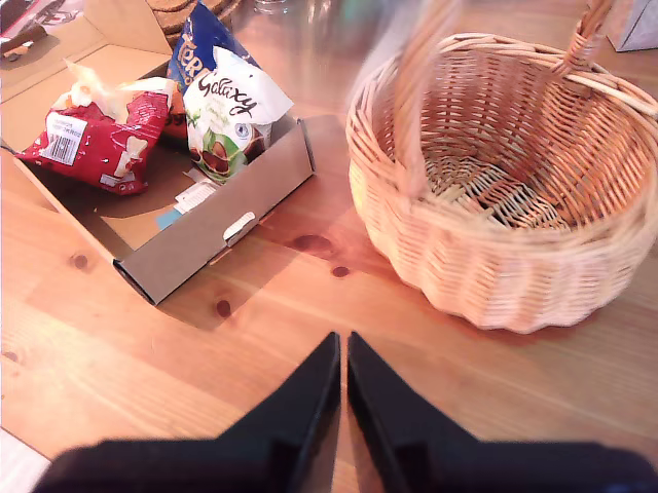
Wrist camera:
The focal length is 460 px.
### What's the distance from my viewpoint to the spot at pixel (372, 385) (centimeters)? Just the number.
9.7

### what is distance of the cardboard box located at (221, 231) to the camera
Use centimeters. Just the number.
40.7

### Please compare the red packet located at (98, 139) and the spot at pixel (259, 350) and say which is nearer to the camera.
spot at pixel (259, 350)

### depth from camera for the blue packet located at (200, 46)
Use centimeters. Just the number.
45.4

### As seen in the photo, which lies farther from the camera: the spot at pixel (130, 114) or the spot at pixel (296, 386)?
spot at pixel (130, 114)

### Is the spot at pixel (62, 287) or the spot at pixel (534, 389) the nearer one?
spot at pixel (534, 389)

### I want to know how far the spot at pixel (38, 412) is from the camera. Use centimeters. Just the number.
35.5

